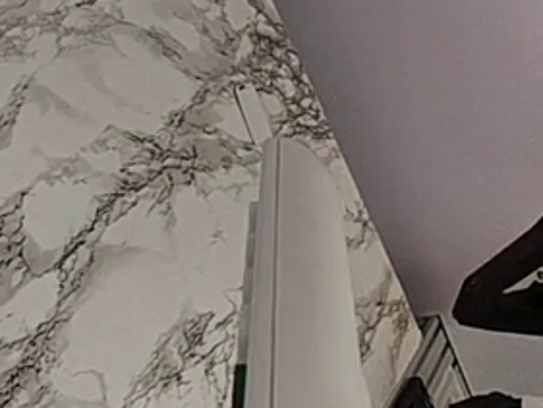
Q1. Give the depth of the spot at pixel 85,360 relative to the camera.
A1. 40.7 cm

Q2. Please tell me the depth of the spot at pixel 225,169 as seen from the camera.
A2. 57.2 cm

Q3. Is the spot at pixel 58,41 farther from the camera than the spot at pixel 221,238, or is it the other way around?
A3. The spot at pixel 221,238

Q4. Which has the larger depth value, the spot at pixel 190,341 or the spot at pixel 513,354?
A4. The spot at pixel 513,354

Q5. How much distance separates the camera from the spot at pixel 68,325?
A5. 40.4 cm

